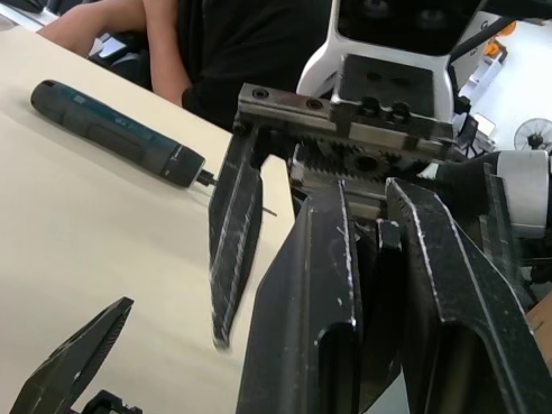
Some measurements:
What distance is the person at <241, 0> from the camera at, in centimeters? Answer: 86.4 centimeters.
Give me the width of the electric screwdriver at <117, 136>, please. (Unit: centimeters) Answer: 3.9 centimeters.
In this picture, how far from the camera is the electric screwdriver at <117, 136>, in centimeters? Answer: 44.2 centimeters.
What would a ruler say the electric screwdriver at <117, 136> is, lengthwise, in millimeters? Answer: 176 millimeters.
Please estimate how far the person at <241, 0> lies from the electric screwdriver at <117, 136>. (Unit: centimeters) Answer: 51.6 centimeters.
